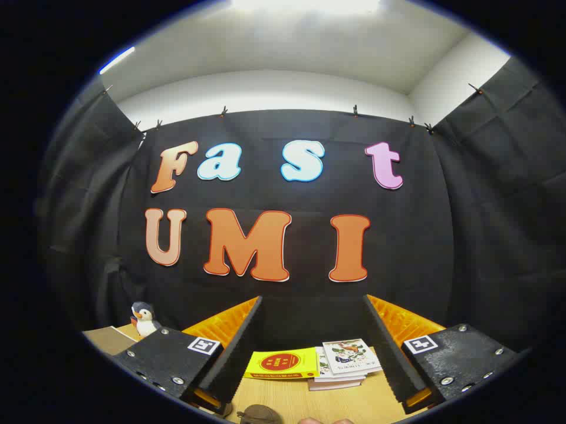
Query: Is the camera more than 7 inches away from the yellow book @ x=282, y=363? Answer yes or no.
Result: Yes.
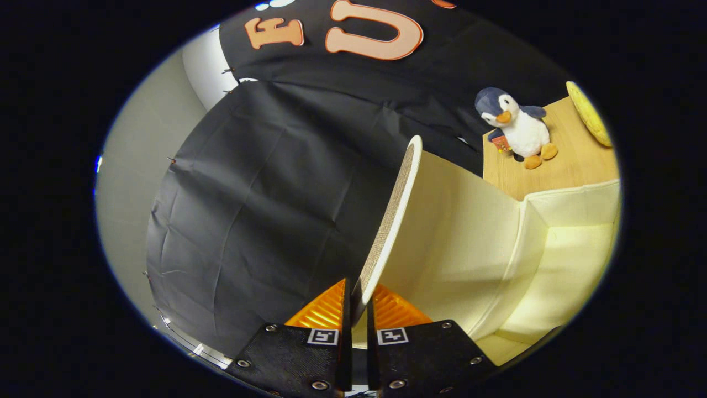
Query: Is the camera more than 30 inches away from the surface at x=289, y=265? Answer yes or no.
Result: No.
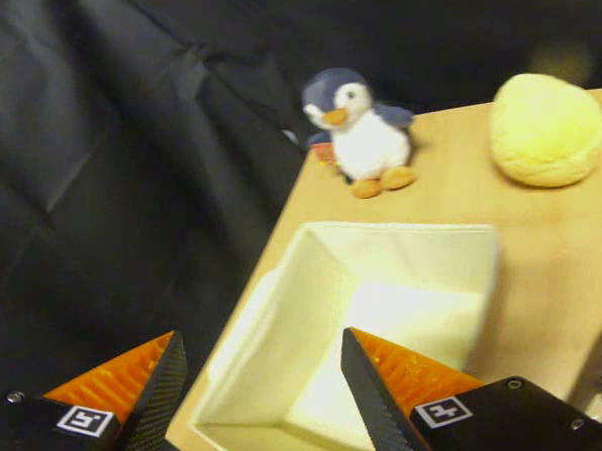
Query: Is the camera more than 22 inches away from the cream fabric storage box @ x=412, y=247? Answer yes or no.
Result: No.
